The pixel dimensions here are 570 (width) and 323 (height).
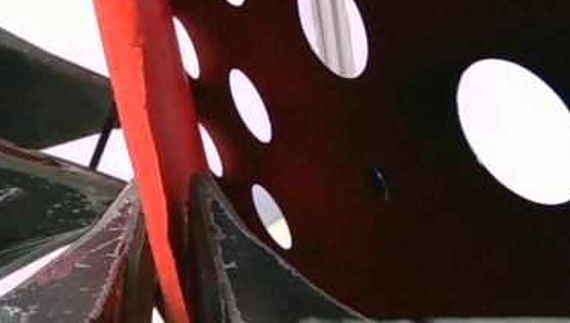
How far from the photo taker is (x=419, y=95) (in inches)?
4.70

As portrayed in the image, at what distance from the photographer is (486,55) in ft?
0.34

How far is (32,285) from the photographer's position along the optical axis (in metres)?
0.08

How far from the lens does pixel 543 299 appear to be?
4.53 inches

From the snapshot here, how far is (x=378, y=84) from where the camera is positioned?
127 millimetres

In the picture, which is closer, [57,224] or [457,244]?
[457,244]

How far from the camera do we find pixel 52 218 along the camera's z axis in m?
0.19

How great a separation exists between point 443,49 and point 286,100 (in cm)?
5.4

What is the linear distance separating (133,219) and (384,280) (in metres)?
0.07

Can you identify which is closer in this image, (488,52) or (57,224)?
(488,52)

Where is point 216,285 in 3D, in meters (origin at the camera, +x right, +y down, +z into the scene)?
(-0.009, 0.016, 0.088)

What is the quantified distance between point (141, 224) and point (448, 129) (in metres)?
0.06

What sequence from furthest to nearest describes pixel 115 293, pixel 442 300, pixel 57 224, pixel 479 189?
pixel 57 224
pixel 442 300
pixel 479 189
pixel 115 293

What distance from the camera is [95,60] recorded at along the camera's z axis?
0.71 meters

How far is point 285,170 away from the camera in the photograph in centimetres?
17.3

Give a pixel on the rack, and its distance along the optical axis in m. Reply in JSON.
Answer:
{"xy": [489, 31], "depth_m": 0.101}

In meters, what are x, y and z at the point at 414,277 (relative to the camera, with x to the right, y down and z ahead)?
(0.026, 0.023, 0.144)
